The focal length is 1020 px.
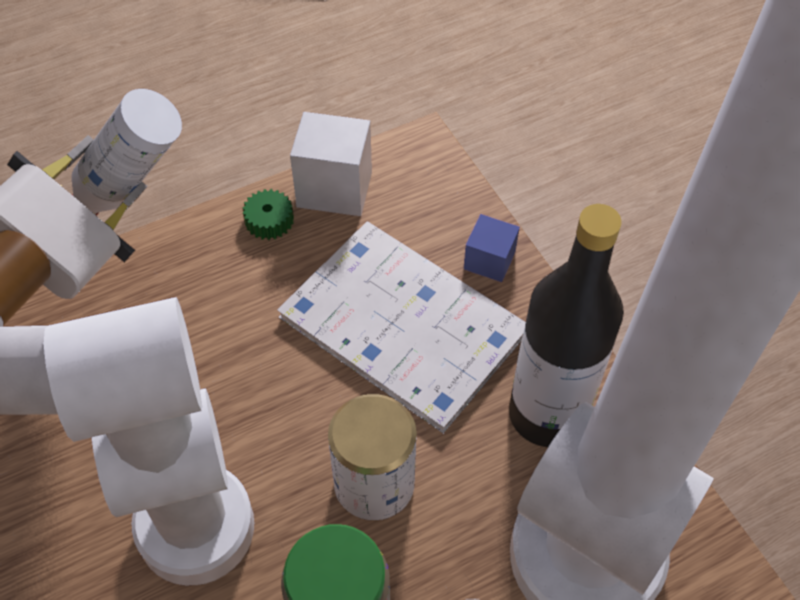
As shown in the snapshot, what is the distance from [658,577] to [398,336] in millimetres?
332

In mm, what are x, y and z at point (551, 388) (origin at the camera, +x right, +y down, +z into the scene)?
(129, 75, 866)

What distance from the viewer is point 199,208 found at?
1114 millimetres

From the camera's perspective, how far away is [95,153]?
883 mm

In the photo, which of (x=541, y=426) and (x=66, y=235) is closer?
(x=66, y=235)

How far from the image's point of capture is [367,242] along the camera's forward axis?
1072mm

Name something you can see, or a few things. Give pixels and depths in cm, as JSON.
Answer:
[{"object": "can", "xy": [373, 456], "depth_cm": 83.4}, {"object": "gear", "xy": [268, 214], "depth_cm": 108.2}]

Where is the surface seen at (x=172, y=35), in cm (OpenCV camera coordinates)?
(-51.7, -60.1, 231.3)

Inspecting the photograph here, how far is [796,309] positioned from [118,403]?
5.148 feet

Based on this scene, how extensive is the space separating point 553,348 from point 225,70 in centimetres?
161.9

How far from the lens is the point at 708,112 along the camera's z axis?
218.8cm

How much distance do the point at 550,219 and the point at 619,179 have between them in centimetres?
18.2

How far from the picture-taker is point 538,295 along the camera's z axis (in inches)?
32.08

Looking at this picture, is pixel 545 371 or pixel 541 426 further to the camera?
pixel 541 426

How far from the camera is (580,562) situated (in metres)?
0.813

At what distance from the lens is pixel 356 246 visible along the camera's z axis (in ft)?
3.506

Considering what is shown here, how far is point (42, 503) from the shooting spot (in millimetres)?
927

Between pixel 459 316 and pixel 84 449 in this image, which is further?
pixel 459 316
